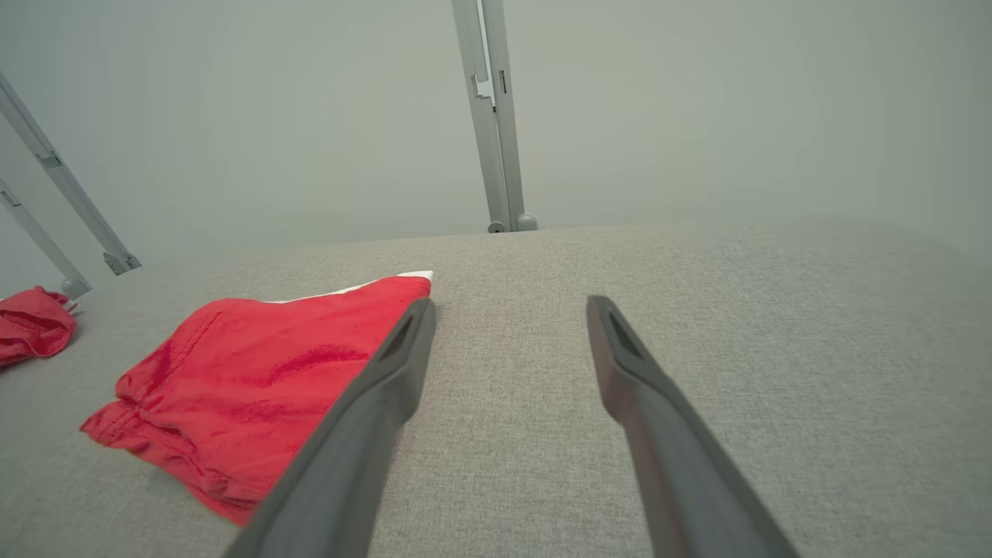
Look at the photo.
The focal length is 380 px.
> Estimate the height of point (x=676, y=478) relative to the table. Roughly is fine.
Roughly 142 millimeters
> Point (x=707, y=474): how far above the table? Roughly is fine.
Roughly 143 millimeters
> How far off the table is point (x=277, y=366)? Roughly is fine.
Roughly 48 millimeters
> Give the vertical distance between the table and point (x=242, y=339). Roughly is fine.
Roughly 55 millimeters
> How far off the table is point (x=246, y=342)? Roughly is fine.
Roughly 54 millimeters
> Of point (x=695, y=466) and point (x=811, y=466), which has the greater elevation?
Point (x=695, y=466)
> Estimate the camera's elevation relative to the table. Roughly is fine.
Roughly 207 millimeters
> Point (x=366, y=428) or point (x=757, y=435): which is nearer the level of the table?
Point (x=757, y=435)
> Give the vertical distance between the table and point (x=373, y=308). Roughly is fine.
Roughly 49 millimeters
